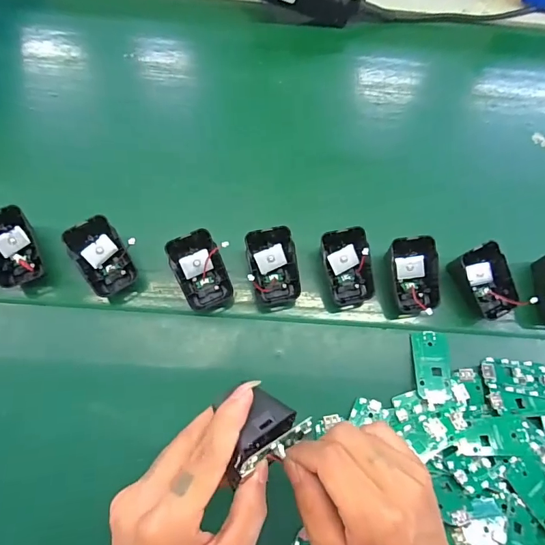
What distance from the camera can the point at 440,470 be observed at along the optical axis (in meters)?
0.347

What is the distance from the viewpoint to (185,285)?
39.3cm

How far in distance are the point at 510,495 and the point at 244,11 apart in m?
0.604

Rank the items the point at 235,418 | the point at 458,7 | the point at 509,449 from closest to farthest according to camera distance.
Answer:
the point at 235,418 → the point at 509,449 → the point at 458,7

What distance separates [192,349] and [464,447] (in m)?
0.246

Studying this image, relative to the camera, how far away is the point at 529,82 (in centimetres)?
51.3

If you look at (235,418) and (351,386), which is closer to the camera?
(235,418)

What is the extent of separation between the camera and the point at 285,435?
26.7 centimetres

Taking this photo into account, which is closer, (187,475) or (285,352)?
(187,475)

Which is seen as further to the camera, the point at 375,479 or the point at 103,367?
the point at 103,367

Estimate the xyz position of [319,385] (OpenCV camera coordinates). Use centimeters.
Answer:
(4.2, 10.1, 37.6)

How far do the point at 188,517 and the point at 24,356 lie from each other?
24.8 centimetres

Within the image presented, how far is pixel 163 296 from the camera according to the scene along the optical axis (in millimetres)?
407

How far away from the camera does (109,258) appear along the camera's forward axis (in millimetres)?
397

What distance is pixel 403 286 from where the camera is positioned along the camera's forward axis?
0.406 meters

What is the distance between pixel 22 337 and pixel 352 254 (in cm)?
31.1

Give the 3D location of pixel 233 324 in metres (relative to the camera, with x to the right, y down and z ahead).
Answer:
(-0.037, 0.049, 0.393)

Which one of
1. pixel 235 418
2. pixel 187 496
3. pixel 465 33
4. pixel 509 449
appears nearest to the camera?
pixel 187 496

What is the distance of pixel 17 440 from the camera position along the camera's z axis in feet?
1.231

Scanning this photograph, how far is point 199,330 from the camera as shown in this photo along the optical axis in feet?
1.277

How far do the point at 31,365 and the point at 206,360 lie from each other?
0.157 meters

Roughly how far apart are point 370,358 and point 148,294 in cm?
22.0

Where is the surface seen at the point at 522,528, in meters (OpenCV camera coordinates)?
(0.198, 0.203, 0.335)
